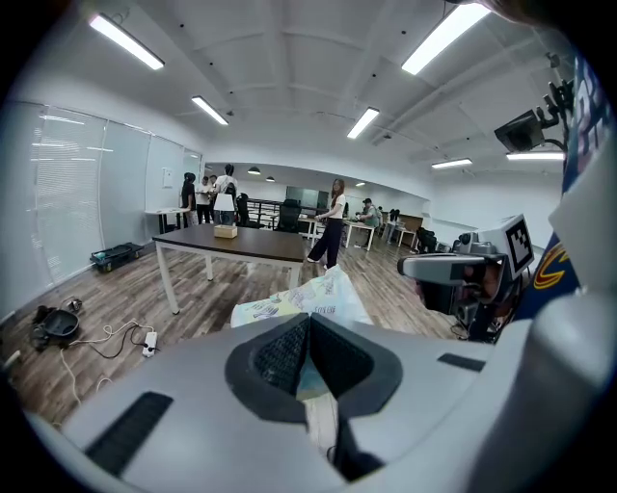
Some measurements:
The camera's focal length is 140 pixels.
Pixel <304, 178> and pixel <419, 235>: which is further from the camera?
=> pixel <304, 178>
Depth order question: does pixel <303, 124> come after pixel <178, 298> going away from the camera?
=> Yes
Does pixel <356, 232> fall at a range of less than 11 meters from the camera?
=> Yes
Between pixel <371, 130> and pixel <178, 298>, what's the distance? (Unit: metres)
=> 5.47
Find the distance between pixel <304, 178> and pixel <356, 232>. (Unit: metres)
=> 3.05
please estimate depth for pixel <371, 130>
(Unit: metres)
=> 3.31
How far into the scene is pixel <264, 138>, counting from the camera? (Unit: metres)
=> 3.68
